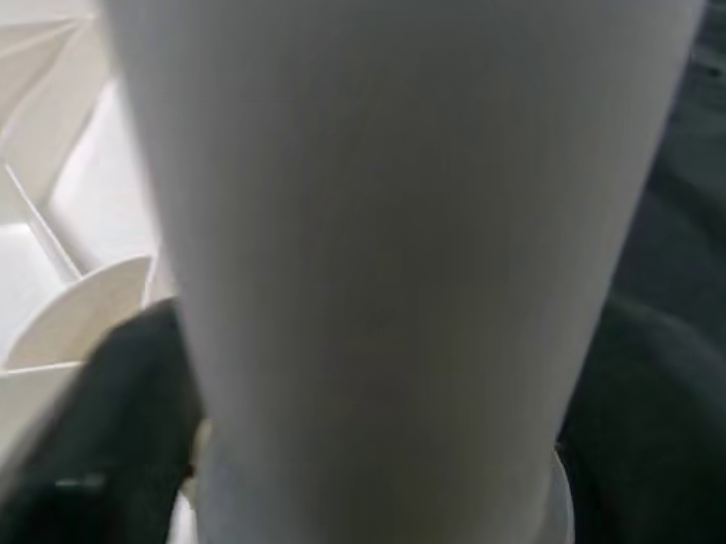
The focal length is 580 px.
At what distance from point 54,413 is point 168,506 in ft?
0.053

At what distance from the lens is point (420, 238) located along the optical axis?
5.1cm

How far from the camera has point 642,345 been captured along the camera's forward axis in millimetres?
66

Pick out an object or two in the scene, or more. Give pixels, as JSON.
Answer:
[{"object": "table leg", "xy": [400, 259]}]

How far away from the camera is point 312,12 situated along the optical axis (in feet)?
0.137

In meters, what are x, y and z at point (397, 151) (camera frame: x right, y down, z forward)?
(0.003, -0.010, 0.047)

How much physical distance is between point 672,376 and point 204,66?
2.22 inches

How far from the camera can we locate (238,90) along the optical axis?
46mm

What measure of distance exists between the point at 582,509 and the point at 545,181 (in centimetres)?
3.8

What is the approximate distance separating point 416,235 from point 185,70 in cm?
2.4

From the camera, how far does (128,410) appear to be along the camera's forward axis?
0.200 ft

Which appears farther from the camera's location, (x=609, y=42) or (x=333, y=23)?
(x=609, y=42)

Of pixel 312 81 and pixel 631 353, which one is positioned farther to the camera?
pixel 631 353

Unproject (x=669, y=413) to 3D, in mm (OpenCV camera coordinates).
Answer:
(32, 15, 62)

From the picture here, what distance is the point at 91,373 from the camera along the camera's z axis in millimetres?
64

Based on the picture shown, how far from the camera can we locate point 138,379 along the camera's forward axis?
0.064 m

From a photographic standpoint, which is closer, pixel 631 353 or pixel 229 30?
pixel 229 30

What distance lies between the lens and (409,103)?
4.5 centimetres
